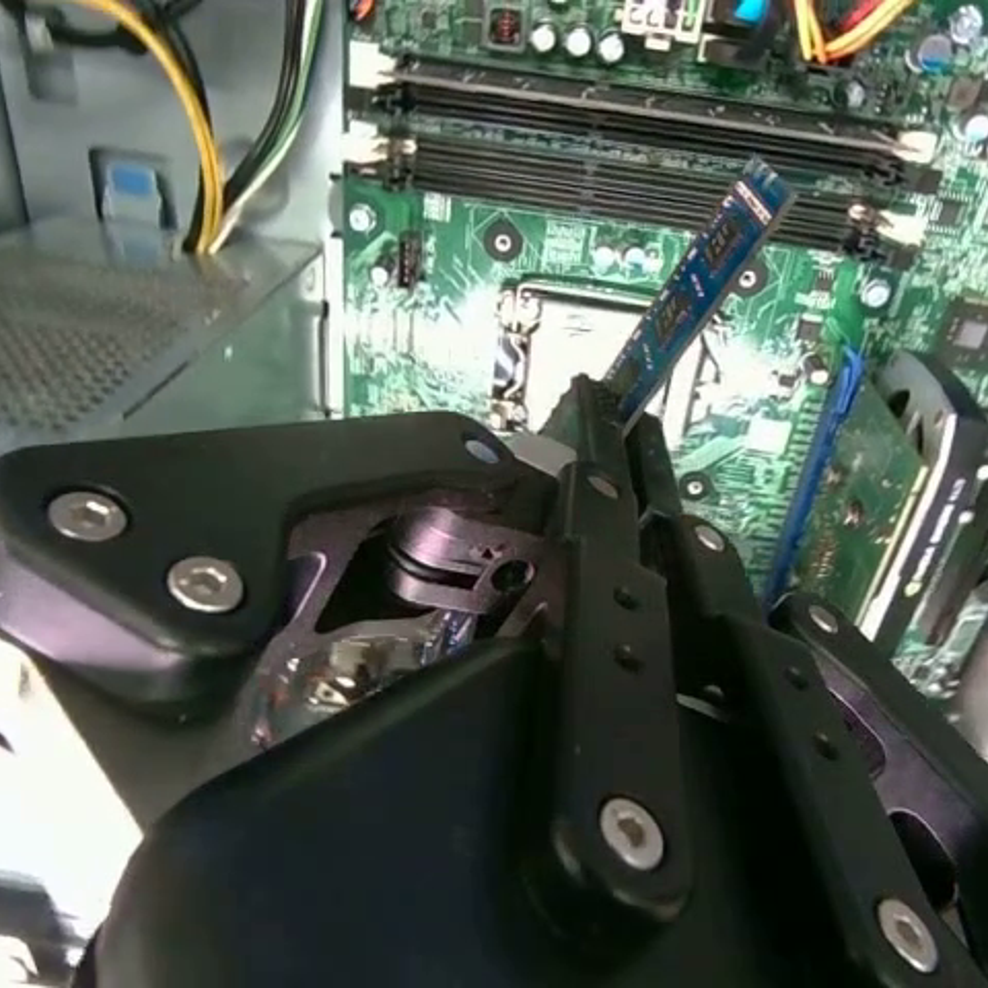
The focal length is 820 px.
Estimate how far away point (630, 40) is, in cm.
21.6
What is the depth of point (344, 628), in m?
0.11
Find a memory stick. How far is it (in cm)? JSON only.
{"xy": [694, 307], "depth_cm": 15.1}
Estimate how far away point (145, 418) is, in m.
0.17
